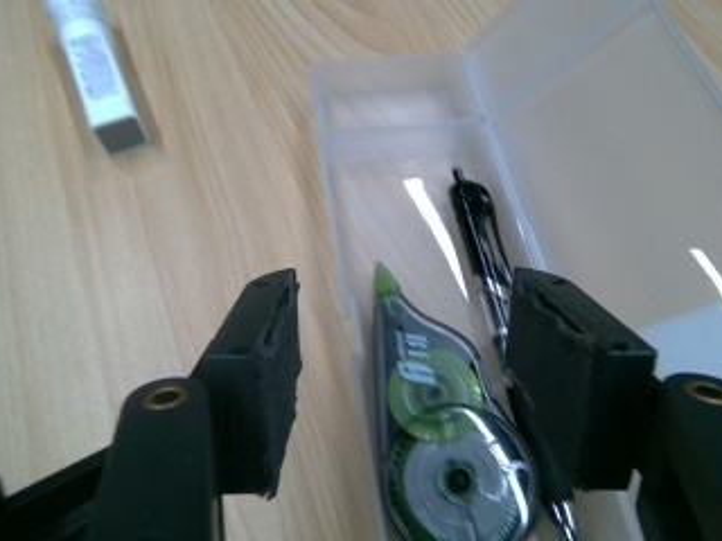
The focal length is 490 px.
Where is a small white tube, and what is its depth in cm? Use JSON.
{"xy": [89, 34], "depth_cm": 21.9}
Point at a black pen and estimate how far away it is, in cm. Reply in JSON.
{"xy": [470, 199], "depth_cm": 20.1}
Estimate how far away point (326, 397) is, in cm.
17.3
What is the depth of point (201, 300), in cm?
18.8
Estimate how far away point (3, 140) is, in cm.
21.8
